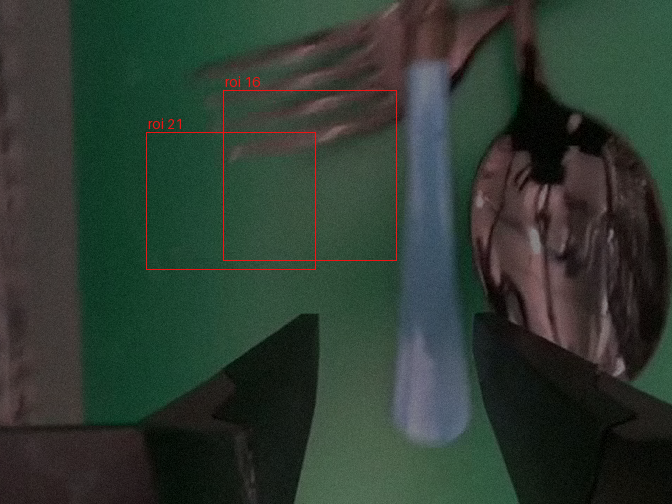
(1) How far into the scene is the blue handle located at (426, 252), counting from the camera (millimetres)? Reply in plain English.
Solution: The camera's distance to the blue handle located at (426, 252) comes out to 115 mm.
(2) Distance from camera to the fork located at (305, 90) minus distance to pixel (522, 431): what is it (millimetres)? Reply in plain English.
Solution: The range offset of the fork located at (305, 90) beyond pixel (522, 431) is 38 mm.
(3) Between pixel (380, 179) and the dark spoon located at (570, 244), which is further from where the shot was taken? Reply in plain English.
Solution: Of the dark spoon located at (570, 244) and pixel (380, 179), the one with the larger depth is pixel (380, 179).
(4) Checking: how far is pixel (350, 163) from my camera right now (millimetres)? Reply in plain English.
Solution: From the viewpoint of this photo, pixel (350, 163) is 119 mm away.
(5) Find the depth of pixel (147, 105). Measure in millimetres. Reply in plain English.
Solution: In this image, the depth of pixel (147, 105) is roughly 130 mm.
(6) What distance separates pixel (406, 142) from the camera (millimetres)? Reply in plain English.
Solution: Looking through the camera, pixel (406, 142) is about 114 mm away.
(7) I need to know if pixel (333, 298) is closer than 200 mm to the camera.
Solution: Yes
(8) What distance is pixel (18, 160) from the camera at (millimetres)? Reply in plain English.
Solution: In camera coordinates, pixel (18, 160) has a depth of 124 mm.
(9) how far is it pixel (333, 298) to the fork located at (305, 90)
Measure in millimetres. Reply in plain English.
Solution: Measured in 3D, the distance from pixel (333, 298) to the fork located at (305, 90) is 56 mm.
